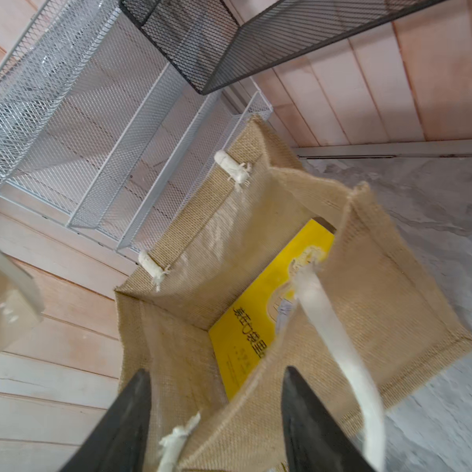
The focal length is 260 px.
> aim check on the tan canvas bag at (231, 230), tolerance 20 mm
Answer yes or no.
no
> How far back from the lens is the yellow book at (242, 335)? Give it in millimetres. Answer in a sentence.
From the lens, the yellow book at (242, 335) is about 324 mm away.
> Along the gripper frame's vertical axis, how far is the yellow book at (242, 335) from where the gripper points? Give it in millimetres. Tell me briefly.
It's 162 mm down in the gripper's frame.
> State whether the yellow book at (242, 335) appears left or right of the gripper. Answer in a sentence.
Aligning the TCP with the yellow book at (242, 335) requires a shift to the right.
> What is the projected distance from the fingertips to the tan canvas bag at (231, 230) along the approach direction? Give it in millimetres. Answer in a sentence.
The remaining forward travel before the fingers are even with the tan canvas bag at (231, 230) is 204 mm.
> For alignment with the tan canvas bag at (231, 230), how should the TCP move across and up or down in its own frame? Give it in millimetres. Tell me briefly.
You'd move 12 mm to the right and 42 mm down.
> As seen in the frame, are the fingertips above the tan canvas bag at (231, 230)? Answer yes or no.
No.
